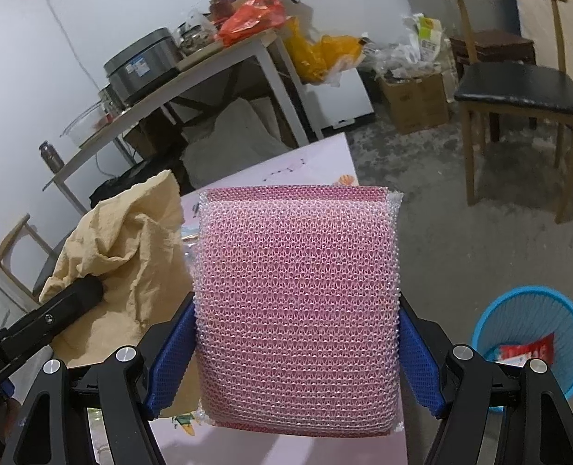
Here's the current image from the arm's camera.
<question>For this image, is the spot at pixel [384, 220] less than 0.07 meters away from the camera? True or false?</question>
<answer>false</answer>
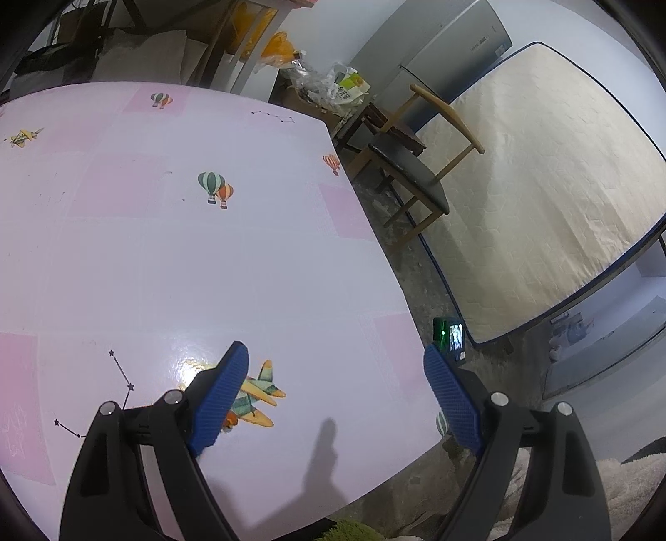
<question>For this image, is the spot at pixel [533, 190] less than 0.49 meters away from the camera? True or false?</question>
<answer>false</answer>
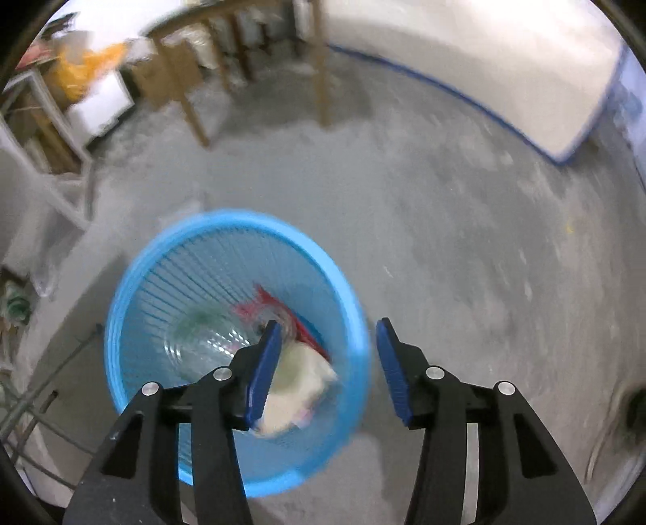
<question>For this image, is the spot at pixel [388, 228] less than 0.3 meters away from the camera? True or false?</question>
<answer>false</answer>
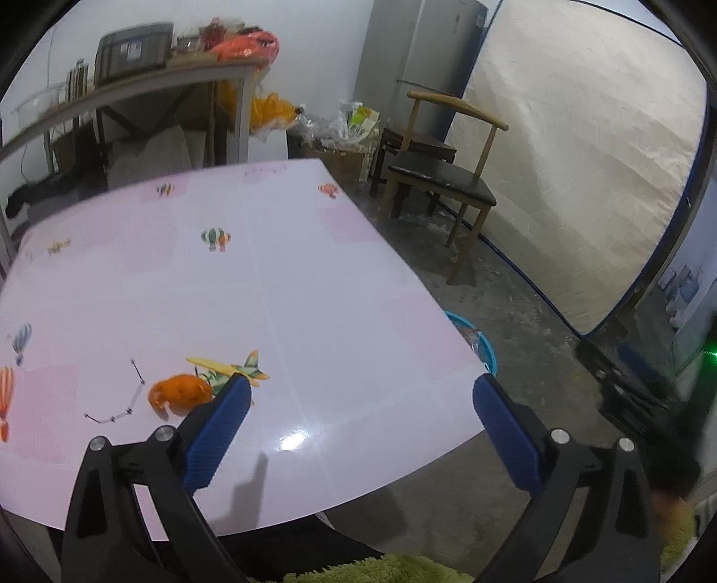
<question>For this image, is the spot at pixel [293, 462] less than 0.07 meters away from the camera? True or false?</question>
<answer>false</answer>
